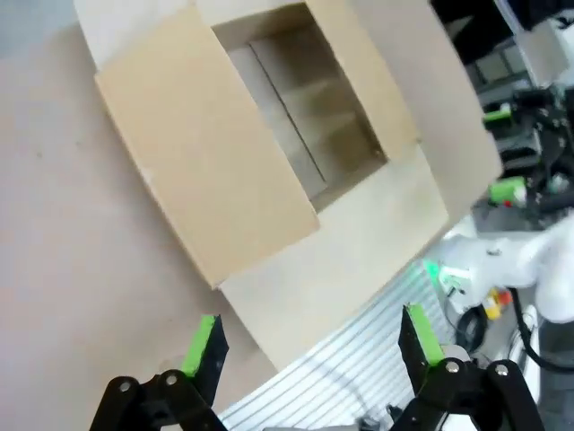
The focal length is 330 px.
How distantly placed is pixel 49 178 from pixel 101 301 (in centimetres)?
16.8

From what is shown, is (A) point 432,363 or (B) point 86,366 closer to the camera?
(A) point 432,363

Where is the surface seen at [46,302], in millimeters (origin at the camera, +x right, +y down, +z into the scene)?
(-303, 103, 322)

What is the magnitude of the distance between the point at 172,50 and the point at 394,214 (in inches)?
13.03

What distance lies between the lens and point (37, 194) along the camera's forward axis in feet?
1.054

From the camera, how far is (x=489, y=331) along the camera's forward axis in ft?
2.808

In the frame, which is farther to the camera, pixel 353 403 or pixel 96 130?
pixel 353 403

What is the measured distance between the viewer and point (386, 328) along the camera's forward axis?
70.9 cm

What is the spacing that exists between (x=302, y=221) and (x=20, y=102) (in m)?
0.399

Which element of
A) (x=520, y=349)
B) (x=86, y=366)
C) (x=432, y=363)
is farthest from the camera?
(x=520, y=349)

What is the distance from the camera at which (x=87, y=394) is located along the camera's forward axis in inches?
13.17

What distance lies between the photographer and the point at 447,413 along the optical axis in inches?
2.86

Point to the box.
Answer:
(269, 135)

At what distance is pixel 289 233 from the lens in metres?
0.295

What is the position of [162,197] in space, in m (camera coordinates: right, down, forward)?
(-0.118, -0.022, 0.294)

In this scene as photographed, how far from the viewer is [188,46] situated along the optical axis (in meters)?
0.257

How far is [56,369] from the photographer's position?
31.9 centimetres

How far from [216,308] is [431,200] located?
34.5 cm
